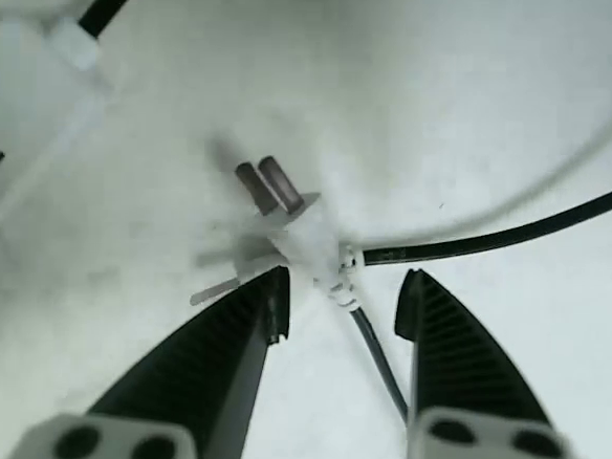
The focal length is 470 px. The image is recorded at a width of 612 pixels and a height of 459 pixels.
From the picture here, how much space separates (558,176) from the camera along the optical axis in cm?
16.3

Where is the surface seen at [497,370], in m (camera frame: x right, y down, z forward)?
(0.037, 0.027, 0.093)

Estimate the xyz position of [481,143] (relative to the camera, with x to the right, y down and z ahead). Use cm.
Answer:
(5.7, -2.8, 15.4)

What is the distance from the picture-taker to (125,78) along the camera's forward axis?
131 mm

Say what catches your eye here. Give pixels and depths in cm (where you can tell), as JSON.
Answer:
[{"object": "white outlet socket block", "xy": [22, 108], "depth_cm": 11.3}, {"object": "small white two-prong plug", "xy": [296, 244]}]

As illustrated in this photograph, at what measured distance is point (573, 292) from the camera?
7.10 inches

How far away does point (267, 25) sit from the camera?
133 millimetres

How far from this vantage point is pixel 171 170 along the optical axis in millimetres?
142

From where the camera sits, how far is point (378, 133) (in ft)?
0.48

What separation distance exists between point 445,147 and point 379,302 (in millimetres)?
58

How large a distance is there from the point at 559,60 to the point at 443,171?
48 millimetres

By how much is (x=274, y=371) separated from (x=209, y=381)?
0.275 feet

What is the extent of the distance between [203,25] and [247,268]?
2.94 inches

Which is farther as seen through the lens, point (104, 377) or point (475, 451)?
point (104, 377)

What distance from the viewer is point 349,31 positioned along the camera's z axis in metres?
0.14

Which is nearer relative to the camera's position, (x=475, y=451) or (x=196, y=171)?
(x=475, y=451)

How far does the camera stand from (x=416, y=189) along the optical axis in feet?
0.51
